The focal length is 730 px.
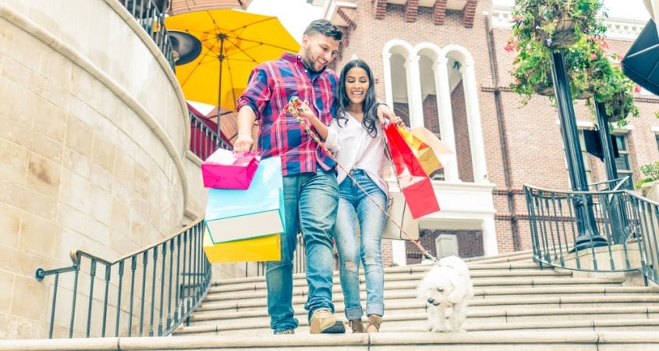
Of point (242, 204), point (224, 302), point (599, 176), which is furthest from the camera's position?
point (599, 176)

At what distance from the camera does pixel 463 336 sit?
12.3 ft

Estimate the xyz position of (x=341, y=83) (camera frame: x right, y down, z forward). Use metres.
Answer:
(0.08, -0.56, 4.44)

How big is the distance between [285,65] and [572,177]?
7.23m

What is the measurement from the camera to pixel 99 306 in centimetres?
753

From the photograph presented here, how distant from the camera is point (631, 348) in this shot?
12.3ft

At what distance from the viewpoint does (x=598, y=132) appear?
41.5ft

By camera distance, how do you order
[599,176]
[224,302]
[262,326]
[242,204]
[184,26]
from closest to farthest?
[242,204], [262,326], [224,302], [184,26], [599,176]

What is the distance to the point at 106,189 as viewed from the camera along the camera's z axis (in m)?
7.89

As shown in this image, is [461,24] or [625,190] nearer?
[625,190]

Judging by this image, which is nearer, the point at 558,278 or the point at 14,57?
the point at 14,57

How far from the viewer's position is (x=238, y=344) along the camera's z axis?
3.68 meters

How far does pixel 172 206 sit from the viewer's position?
9977mm

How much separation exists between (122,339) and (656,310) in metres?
5.26

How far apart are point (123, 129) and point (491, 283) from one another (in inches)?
181

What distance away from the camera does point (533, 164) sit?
18.9 metres

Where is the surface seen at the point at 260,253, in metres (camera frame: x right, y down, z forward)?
(-0.37, 0.41, 3.86)

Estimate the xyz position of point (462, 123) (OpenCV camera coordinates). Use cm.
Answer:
(382, -149, 2100)

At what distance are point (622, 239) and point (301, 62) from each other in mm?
5818

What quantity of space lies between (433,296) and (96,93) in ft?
18.1

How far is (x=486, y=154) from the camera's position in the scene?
19.0 meters

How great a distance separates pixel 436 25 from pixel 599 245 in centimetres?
1203

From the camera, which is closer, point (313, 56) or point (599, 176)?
point (313, 56)
